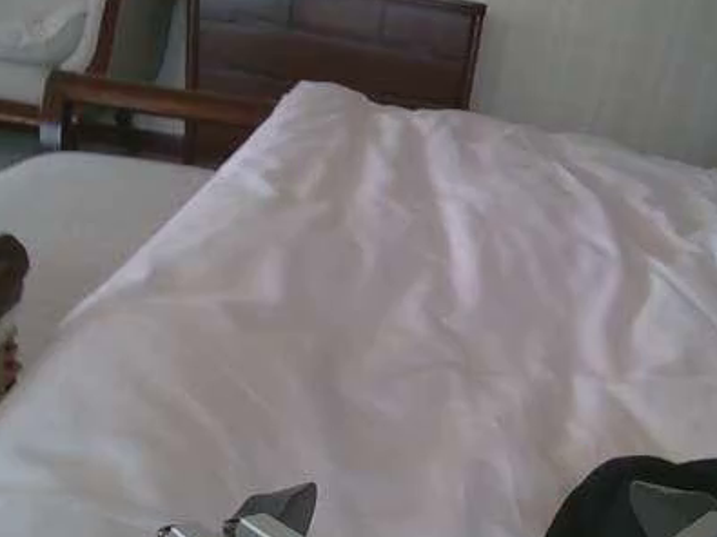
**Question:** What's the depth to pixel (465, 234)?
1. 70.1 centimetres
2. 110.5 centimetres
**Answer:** 1. 70.1 centimetres

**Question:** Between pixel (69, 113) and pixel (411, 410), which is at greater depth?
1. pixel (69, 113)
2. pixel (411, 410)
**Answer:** 1. pixel (69, 113)

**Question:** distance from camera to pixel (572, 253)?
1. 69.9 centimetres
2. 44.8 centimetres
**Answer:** 1. 69.9 centimetres

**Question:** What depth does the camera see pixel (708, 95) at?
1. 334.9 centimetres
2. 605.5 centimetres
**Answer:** 1. 334.9 centimetres

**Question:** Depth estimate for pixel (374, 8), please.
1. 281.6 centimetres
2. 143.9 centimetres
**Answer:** 1. 281.6 centimetres

